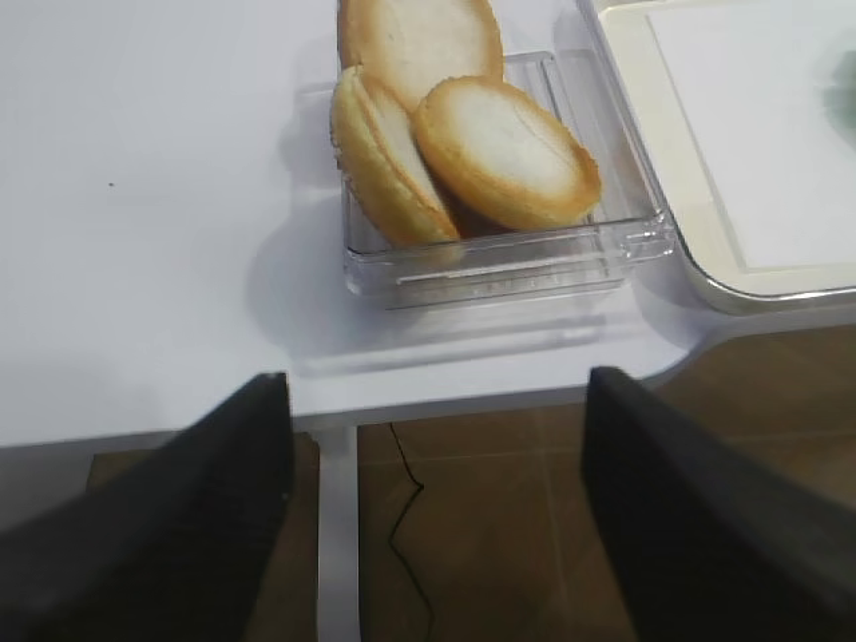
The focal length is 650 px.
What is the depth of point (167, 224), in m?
0.35
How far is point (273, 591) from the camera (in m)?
1.05
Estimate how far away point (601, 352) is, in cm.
29.1
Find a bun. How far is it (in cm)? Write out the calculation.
Location: (500, 150)
Edge pixels: (430, 94), (579, 218)
Size in the image = √((579 − 430)² + (218 − 94)²) = 194 px
Physical size ≈ 8.9 cm
Depth = focal length × physical size / size in the image = 650 × 8.9 / 194 = 29.8 cm
